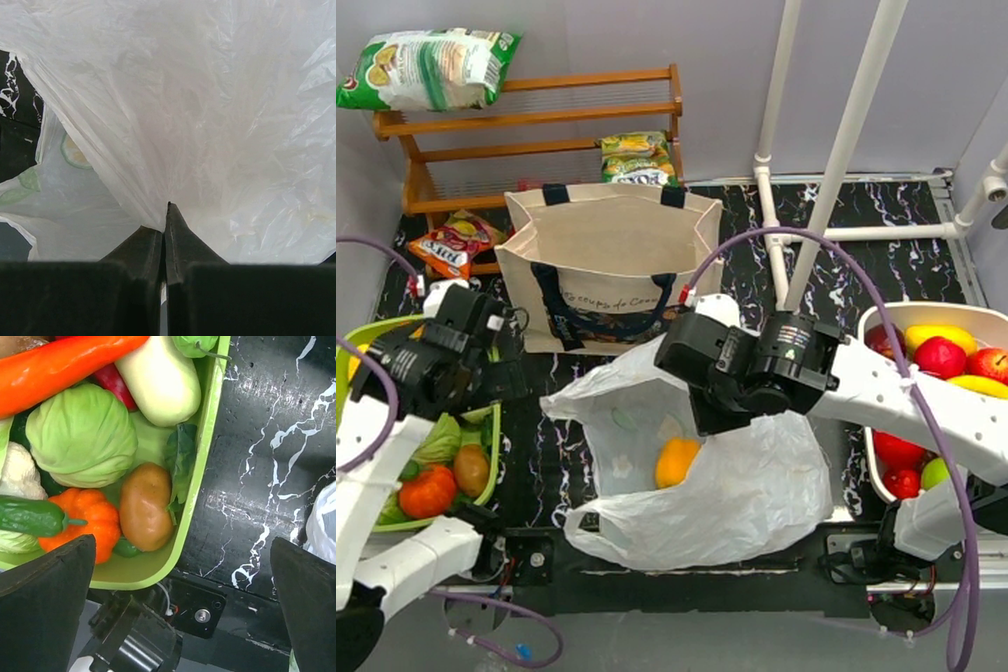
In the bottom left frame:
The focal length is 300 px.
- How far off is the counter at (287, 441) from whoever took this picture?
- I'd say 32.0 cm.
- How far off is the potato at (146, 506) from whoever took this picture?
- I'd say 28.9 cm.
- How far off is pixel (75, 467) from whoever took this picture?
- I'd say 27.2 cm.
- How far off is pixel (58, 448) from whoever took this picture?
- I'd say 26.2 cm.
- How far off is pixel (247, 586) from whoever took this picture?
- I'd say 37.1 cm.
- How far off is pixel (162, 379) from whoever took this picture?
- I'd say 26.2 cm.
